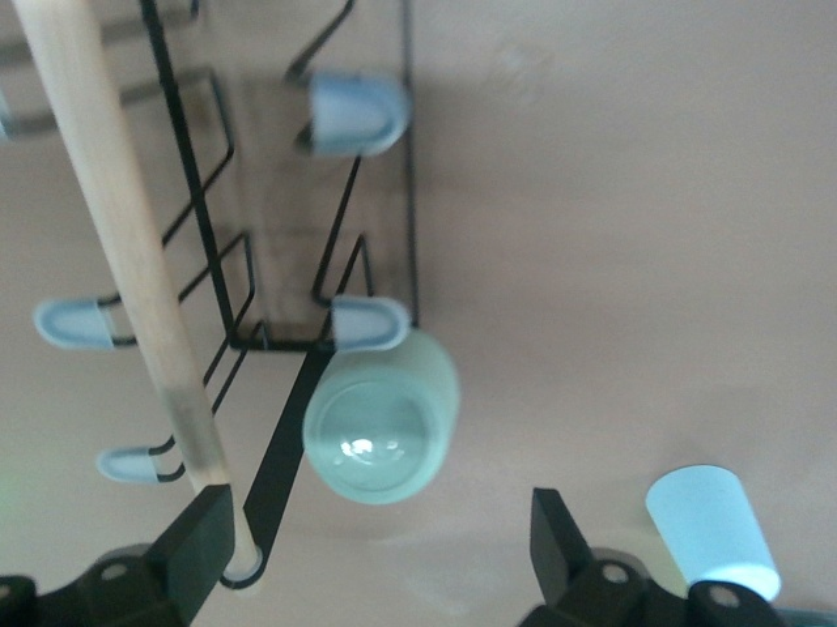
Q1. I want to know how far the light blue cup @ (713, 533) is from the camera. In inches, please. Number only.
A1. 14.4

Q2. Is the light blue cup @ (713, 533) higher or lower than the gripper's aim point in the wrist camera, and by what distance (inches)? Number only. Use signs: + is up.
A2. -4.8

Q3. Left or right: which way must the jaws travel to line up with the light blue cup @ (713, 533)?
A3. right

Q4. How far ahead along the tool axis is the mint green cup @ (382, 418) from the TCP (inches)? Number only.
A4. 1.5

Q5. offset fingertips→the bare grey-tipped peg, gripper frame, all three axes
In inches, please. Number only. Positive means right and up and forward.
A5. [-0.2, 2.2, 0.4]

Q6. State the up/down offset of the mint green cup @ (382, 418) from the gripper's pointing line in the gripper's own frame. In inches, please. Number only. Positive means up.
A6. 0.6

